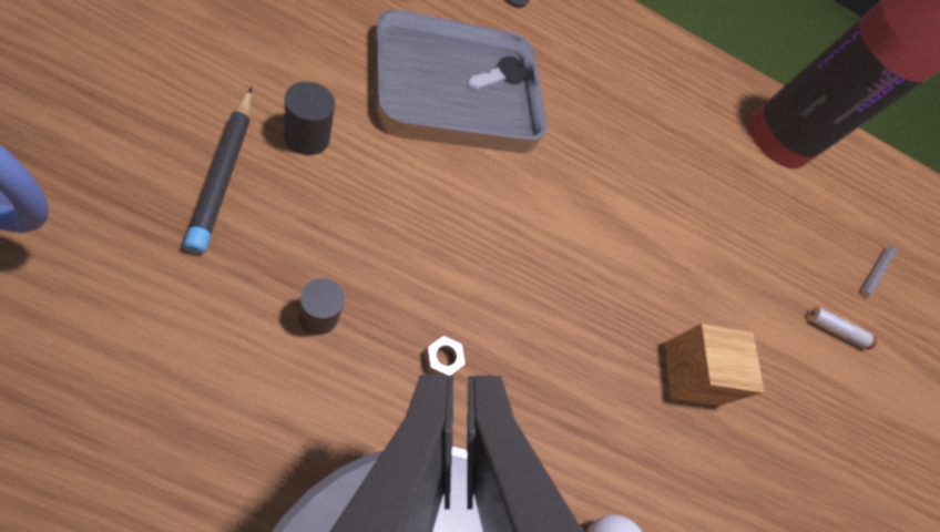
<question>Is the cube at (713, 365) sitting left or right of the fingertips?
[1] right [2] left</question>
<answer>[1] right</answer>
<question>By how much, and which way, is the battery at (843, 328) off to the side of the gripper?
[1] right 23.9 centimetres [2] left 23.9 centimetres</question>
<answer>[1] right 23.9 centimetres</answer>
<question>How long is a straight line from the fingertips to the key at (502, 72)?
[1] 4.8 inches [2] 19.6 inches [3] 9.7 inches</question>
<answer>[3] 9.7 inches</answer>
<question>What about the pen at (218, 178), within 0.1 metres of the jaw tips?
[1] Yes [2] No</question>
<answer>[2] No</answer>
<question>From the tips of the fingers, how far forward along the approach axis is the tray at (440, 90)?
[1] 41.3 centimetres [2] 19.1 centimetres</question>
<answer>[2] 19.1 centimetres</answer>
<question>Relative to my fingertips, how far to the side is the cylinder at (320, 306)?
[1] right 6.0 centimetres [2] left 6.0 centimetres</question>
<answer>[2] left 6.0 centimetres</answer>
